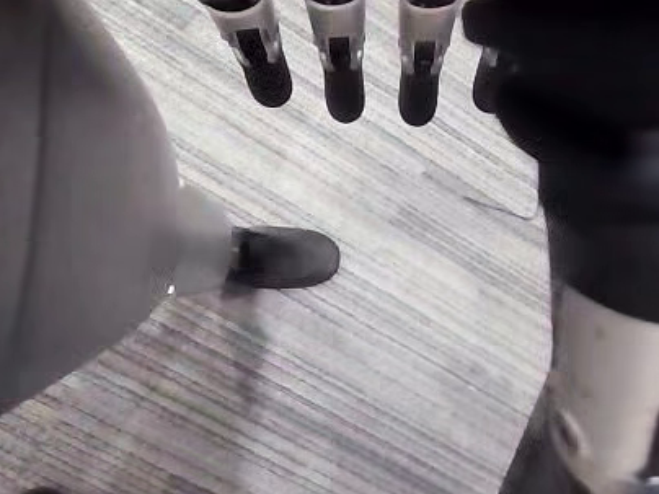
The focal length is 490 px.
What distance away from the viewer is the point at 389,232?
1.830ft

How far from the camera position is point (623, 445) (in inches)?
3.46

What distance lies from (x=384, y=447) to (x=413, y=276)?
183mm

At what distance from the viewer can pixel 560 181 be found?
70 mm

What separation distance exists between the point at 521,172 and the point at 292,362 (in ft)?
1.14

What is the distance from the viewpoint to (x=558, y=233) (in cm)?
7.8

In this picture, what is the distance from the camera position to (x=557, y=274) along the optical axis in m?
0.08

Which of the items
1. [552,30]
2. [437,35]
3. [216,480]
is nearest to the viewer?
[552,30]

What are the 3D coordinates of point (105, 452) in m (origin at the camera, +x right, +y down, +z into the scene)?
(-0.207, 0.193, 0.512)

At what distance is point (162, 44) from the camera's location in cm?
56.6

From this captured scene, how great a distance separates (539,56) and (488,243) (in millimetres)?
524

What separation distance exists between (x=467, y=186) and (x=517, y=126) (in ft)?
1.70

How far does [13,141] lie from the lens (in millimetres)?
152

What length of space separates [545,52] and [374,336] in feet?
1.62

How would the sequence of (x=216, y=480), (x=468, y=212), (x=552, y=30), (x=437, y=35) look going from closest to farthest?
(x=552, y=30) < (x=437, y=35) < (x=216, y=480) < (x=468, y=212)

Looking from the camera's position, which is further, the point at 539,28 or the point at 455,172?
the point at 455,172

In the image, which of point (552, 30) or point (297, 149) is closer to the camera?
point (552, 30)

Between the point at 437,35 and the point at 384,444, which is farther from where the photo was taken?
the point at 384,444

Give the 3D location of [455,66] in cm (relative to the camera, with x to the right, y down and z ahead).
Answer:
(15.8, -22.6, 59.5)

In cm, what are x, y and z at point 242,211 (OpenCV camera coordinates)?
(-9.1, -4.0, 55.2)

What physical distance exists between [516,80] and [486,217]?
521mm

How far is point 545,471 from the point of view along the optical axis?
0.52 m

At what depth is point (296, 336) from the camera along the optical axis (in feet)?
1.77
